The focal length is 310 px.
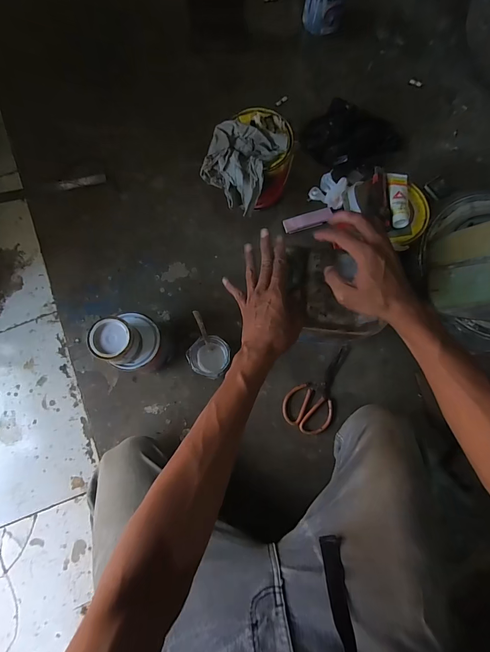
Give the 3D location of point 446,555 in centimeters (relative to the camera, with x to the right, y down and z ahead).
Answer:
(39.9, 45.5, 62.1)

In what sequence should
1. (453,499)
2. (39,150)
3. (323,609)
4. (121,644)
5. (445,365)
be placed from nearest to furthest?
(121,644)
(445,365)
(323,609)
(453,499)
(39,150)

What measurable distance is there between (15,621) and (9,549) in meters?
0.122

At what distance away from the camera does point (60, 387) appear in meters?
0.678

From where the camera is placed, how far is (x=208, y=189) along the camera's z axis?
0.769m

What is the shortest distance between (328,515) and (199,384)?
1.131ft

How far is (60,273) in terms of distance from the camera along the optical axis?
2.394ft

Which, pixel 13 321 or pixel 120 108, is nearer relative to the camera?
pixel 13 321

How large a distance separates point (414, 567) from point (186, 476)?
35.4 cm

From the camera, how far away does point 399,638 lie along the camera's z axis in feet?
1.258

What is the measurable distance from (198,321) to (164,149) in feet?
1.674

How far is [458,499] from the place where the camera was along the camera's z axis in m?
0.641

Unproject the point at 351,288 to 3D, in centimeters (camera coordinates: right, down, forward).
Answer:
(13.8, -4.9, 40.6)

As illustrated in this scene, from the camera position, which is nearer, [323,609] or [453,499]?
[323,609]

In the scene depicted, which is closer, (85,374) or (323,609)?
(323,609)

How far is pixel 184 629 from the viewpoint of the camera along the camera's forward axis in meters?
0.395

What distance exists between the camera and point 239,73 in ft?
2.710

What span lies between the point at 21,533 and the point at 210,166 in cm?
82.4

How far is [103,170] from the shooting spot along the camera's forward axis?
77.2cm

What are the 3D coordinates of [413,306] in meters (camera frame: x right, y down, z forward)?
(0.208, -0.024, 0.387)

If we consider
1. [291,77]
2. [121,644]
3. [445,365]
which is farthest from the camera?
[291,77]

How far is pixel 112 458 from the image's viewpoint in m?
0.540

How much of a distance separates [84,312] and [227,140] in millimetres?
479
